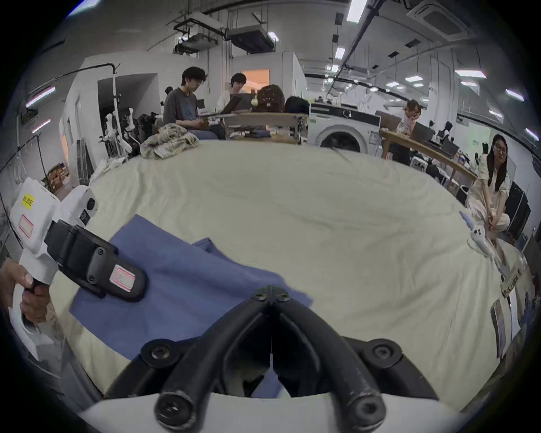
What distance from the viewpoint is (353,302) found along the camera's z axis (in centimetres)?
16.8

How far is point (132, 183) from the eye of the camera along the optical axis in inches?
16.83

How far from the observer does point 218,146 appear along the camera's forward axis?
2.437 ft

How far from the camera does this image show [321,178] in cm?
43.7

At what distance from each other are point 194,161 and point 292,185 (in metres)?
0.40

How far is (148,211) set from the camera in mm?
307

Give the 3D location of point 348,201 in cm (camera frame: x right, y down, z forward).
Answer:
(18.1, -3.4, 34.5)

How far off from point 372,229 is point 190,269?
0.32 m

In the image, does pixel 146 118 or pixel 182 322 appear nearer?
pixel 182 322

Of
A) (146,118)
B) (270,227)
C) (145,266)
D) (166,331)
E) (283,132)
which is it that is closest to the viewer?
(166,331)

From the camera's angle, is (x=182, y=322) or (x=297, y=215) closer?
(x=182, y=322)

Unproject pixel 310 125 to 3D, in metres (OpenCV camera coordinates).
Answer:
(0.303, -0.687, 1.065)

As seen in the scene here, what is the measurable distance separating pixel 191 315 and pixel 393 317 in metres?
0.25

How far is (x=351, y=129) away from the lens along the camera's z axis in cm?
99.7

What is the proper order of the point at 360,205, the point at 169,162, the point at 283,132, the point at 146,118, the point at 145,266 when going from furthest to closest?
the point at 146,118 → the point at 283,132 → the point at 169,162 → the point at 360,205 → the point at 145,266

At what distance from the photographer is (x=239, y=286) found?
6.59 inches

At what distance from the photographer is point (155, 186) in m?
0.40

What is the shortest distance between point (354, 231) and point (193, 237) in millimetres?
286

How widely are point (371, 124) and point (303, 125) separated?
22.61 inches

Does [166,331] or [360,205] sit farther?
[360,205]

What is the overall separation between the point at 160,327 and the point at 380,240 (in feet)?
1.20

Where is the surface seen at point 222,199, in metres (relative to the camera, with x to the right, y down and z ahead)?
(-0.106, -0.039, 0.343)

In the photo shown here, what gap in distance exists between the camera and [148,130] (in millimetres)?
3025
